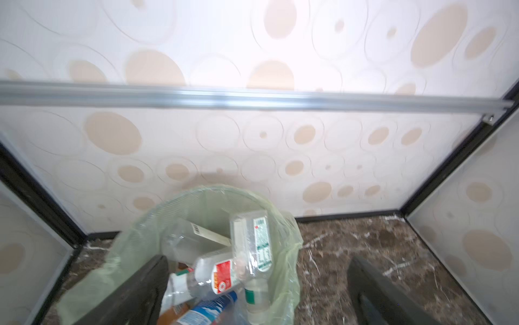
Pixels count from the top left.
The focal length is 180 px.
Input: pointing at the red-labelled bottle near 218,274: required horizontal and vertical move
Roughly is fine.
Output: About 6 cm to the left and 20 cm down.
Input: pointing at the blue-labelled bottle near 209,309: required horizontal and vertical move
Roughly is fine.
Output: About 7 cm to the left and 23 cm down.
Input: Compute the distance from the fingertips to the green-printed bottle near 257,241. Roughly is fine.
Output: Estimated at 21 cm.
Input: Along the gripper's forward direction, how far do the fingertips have left to the blue-labelled bottle near 209,309? Roughly is fine.
Output: 10 cm more.
